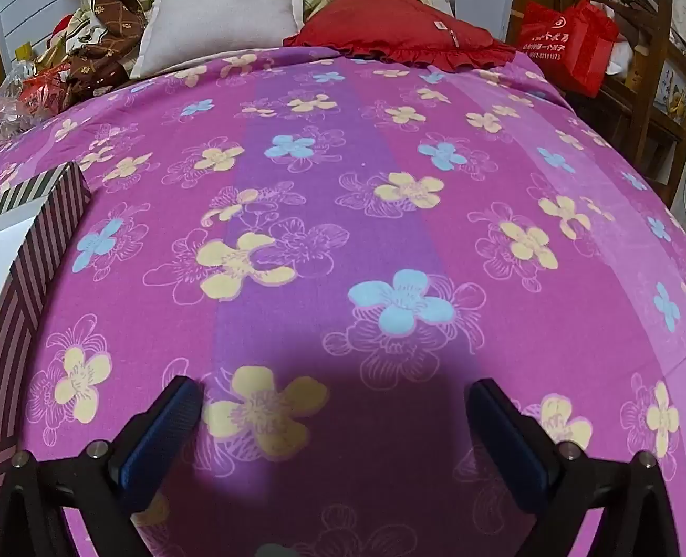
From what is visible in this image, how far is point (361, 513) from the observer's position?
0.282ft

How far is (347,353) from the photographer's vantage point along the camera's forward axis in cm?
12.3

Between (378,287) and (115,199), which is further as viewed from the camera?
(115,199)

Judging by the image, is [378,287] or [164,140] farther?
[164,140]

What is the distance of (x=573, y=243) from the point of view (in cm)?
17.0

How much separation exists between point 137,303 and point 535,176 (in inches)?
11.13

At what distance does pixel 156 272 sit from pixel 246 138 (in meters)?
0.14

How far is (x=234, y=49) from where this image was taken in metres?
0.54

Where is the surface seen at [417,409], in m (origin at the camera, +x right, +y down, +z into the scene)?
(0.028, 0.048, 0.110)

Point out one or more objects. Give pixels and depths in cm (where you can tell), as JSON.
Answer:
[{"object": "red shopping bag", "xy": [568, 42]}, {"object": "pale grey pillow", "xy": [226, 8]}, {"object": "wooden chair", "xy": [662, 87]}, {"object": "red frilled cushion", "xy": [399, 32], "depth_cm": 38.7}]

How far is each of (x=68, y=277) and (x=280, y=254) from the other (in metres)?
0.14

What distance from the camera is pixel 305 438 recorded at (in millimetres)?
102

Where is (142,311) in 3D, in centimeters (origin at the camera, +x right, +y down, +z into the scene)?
(-9.5, 1.5, 13.0)

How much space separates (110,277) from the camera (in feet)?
0.47

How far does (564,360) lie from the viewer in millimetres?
121

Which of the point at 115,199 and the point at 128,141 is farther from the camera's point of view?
the point at 128,141

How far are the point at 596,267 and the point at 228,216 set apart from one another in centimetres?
22.8

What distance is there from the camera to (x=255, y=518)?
3.25 inches
